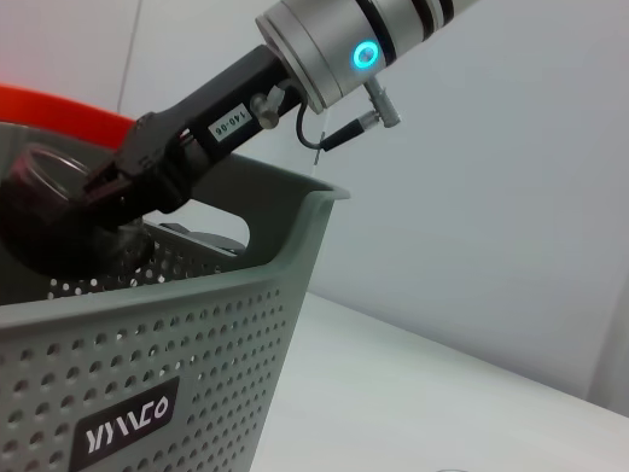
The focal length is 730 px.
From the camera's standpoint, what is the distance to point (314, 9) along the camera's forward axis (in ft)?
1.201

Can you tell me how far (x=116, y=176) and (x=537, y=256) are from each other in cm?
58.5

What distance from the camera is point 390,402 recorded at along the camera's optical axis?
25.78 inches

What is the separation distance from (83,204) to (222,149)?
87mm

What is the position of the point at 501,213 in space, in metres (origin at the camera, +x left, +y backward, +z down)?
(-0.219, -0.867, -0.027)

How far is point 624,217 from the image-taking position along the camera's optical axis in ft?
2.691

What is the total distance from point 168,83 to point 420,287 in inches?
16.65

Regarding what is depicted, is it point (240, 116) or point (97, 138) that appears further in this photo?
point (97, 138)

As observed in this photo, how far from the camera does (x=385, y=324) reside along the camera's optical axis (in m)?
0.909

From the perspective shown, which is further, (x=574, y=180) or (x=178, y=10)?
(x=574, y=180)

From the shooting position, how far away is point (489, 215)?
0.873 metres

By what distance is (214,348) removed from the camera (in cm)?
31.9

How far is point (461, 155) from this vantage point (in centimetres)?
87.9

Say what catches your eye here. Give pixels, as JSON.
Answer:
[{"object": "dark-lined glass cup", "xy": [45, 211]}]

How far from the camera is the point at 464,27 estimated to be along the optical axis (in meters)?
0.867

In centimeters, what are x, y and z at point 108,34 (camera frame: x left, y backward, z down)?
(15.6, -55.9, -15.2)

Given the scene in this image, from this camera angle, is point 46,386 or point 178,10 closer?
point 46,386

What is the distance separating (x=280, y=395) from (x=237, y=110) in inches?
11.59
